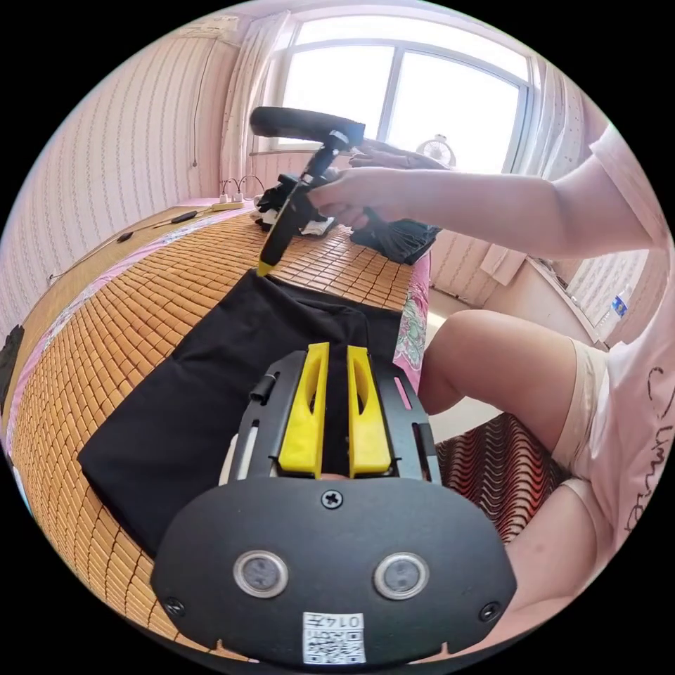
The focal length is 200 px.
point (381,303) z-depth: 0.405 m
distance from camera to point (495,316): 0.296 m
point (517,377) depth from viewpoint: 0.251 m
point (517,377) / point (460,291) distance: 1.602 m
